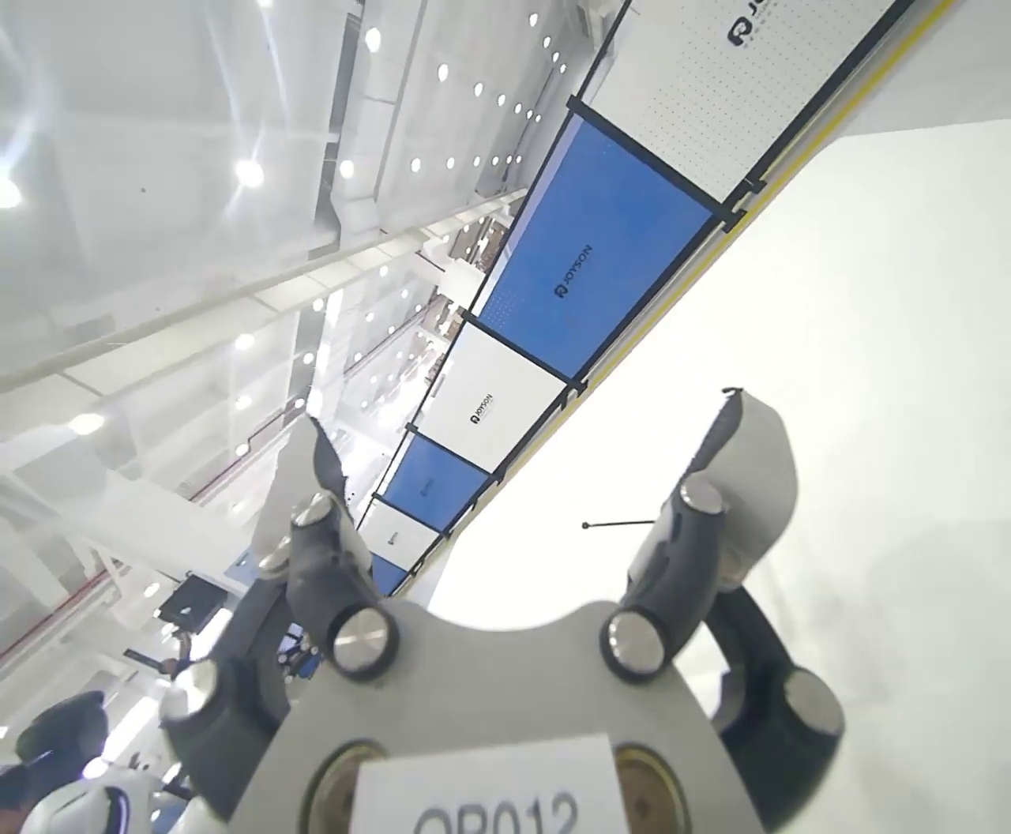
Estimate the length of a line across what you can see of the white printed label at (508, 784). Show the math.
Physical size ≈ 3.2 cm
Opposite edges: (357, 784), (618, 784)
Apparent size = 618 - 357 = 261 px
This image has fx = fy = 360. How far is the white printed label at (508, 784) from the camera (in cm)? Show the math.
Distance = focal length * physical size / apparent size = 360 * 3.2 / 261 = 4.4 cm
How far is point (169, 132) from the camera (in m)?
3.417
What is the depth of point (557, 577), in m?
0.369
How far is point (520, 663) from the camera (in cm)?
5.4
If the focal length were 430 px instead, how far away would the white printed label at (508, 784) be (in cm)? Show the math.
Distance = focal length * physical size / apparent size = 430 * 3.2 / 261 = 5.3 cm
